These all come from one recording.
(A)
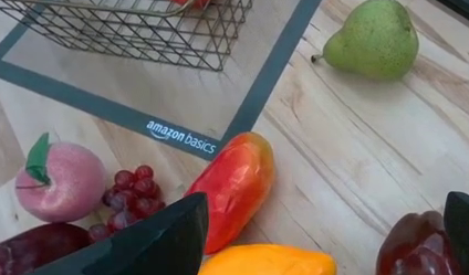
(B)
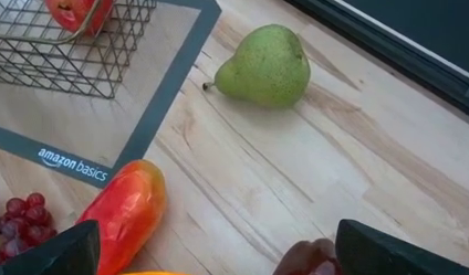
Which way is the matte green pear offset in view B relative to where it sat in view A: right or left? left
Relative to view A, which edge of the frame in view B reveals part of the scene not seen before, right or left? right
